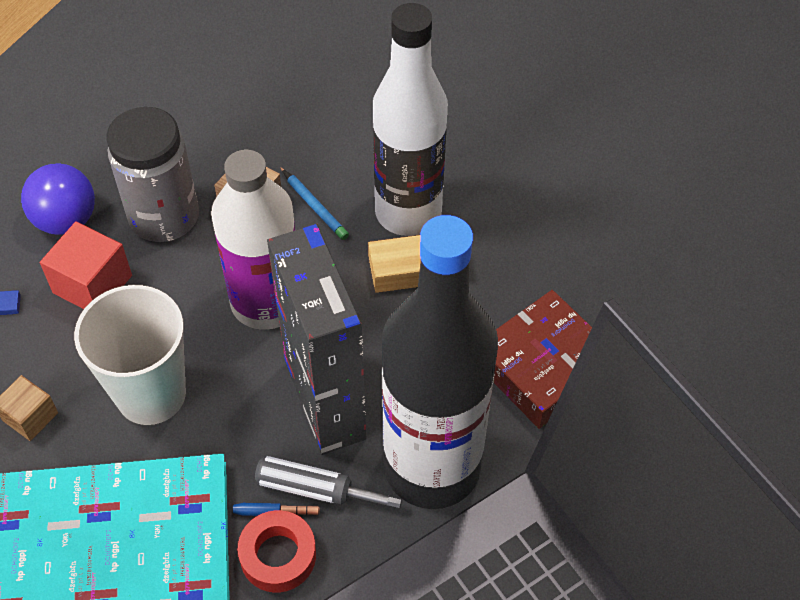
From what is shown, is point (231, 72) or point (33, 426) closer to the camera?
point (33, 426)

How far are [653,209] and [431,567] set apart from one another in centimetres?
39.6

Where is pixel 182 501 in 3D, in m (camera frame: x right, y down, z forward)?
(-0.164, 0.152, 0.909)

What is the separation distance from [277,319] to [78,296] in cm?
16.7

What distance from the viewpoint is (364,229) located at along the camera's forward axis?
1069 millimetres

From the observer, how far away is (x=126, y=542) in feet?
2.924

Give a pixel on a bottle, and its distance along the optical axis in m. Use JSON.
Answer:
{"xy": [437, 375], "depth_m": 0.761}

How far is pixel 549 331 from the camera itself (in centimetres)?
97.6

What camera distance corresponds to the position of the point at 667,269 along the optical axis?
3.434 ft

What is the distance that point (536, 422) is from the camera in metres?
0.957

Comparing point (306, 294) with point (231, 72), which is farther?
point (231, 72)

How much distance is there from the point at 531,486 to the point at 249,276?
0.892 ft

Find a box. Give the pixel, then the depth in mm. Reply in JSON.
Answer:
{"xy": [319, 337], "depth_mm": 804}

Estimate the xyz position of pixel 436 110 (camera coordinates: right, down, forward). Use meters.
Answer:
(0.029, -0.149, 0.948)

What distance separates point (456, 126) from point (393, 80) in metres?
0.214

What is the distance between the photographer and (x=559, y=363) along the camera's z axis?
960mm

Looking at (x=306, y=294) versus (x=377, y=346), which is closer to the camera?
(x=306, y=294)

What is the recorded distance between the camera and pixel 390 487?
36.75 inches

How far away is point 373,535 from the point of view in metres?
0.912
